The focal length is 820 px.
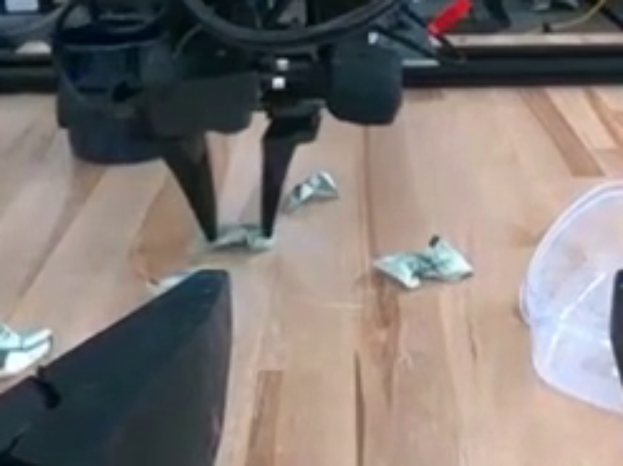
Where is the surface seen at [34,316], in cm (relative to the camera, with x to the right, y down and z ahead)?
(-14.2, 4.2, 43.6)

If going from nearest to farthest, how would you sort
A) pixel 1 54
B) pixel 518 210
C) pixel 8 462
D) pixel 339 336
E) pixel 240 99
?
pixel 8 462 < pixel 240 99 < pixel 339 336 < pixel 518 210 < pixel 1 54

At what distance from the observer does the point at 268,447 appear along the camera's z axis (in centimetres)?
34.1

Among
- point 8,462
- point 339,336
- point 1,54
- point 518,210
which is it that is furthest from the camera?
point 1,54

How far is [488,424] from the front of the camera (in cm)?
34.6

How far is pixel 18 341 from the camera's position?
1.281 ft

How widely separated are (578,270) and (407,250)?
3.82 inches

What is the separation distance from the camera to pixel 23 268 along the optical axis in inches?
18.85

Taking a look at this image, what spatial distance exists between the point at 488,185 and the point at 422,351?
7.73 inches

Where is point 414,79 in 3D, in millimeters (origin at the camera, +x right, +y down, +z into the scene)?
(94, -140, 735)

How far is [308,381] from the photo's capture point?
14.88 inches

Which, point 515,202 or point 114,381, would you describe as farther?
point 515,202

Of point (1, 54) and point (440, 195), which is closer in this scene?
point (440, 195)

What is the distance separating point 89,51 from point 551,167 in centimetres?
33.4

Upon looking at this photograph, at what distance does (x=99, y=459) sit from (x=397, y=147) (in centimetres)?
56.6

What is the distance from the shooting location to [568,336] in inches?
15.09

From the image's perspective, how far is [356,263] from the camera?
0.468 metres

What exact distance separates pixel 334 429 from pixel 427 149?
12.24 inches

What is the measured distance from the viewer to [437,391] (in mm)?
366

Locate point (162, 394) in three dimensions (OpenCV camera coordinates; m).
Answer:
(-0.014, 0.015, 0.079)

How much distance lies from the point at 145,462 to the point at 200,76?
0.306 m

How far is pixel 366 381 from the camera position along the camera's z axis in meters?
0.376
